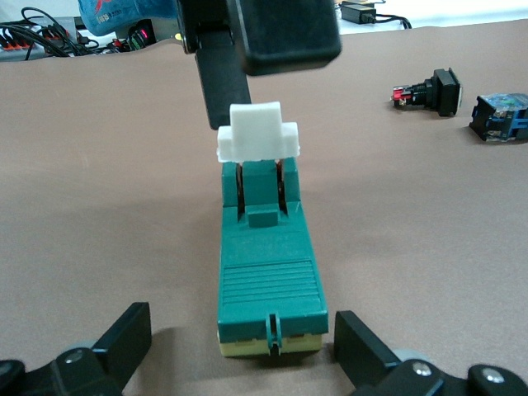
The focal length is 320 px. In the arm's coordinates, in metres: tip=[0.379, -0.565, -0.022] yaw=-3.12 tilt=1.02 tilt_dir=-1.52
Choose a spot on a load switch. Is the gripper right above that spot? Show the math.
Load switch: pixel (268, 256)
Spot straight below the gripper: (246, 322)
Error right in the picture ≈ 0.014 m
Error up in the picture ≈ 0.006 m
Picture right, in the arm's axes = (cos(yaw), sin(yaw)) = (cos(-3.12), sin(-3.12)) = (-1.000, -0.022)
Picture up, in the arm's axes = (-sin(yaw), cos(yaw)) = (0.022, -1.000)
Move = error right × picture right + error up × picture up = 0.014 × (-1.000, -0.022) + 0.006 × (0.022, -1.000) = (-0.014, -0.006) m
Goal = tip + move = (0.379, -0.565) + (-0.014, -0.006) = (0.365, -0.571) m
Distance to move = √((-0.014)² + (-0.006)²) = 0.015 m
Lined up (within 0.02 m)? 0.015 < 0.02, so yes
